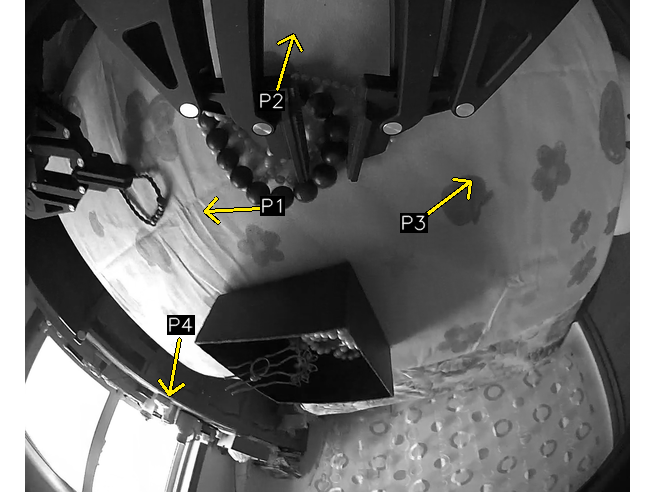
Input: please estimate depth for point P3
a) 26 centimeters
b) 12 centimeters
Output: b
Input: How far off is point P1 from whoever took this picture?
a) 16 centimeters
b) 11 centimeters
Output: a
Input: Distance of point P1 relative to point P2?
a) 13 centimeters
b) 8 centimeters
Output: a
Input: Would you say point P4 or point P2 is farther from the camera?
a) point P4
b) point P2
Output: a
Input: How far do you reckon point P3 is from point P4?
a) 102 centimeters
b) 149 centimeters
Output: b
